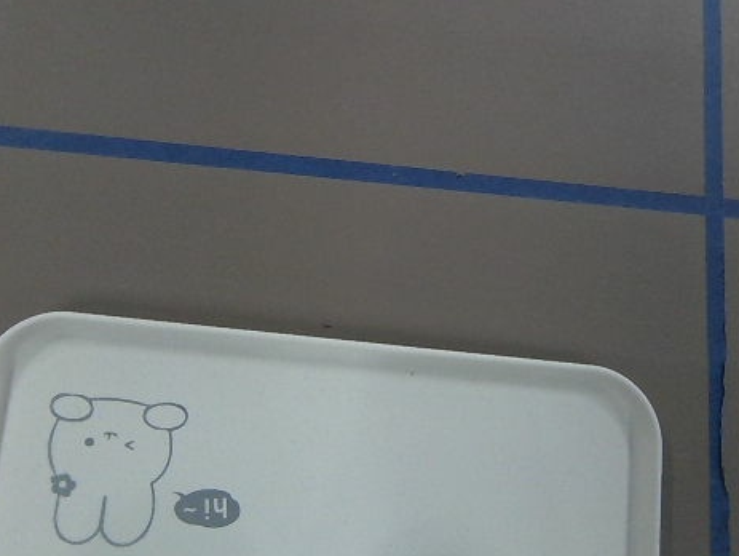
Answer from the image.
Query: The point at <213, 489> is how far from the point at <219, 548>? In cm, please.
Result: 2.5
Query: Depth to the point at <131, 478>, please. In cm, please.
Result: 33.7
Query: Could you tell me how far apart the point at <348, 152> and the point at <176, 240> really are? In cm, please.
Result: 9.3
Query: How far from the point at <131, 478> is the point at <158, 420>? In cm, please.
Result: 2.7
